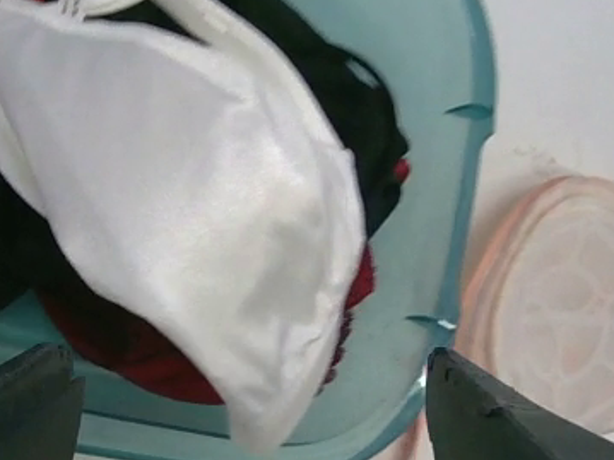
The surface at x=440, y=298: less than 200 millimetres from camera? no
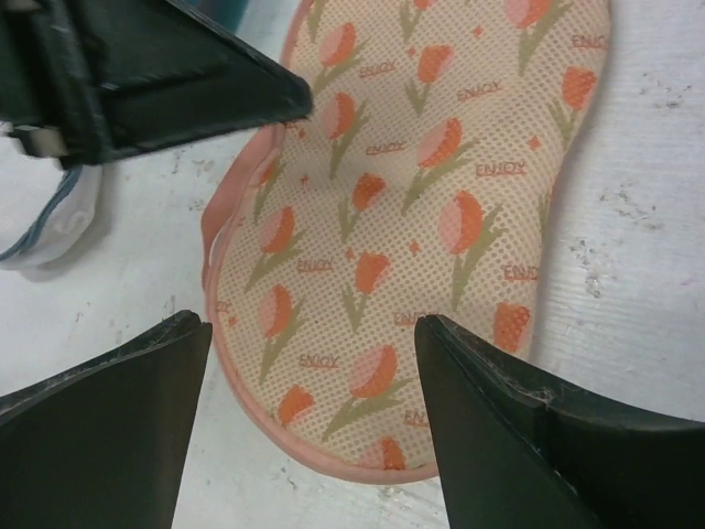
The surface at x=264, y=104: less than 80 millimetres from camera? no
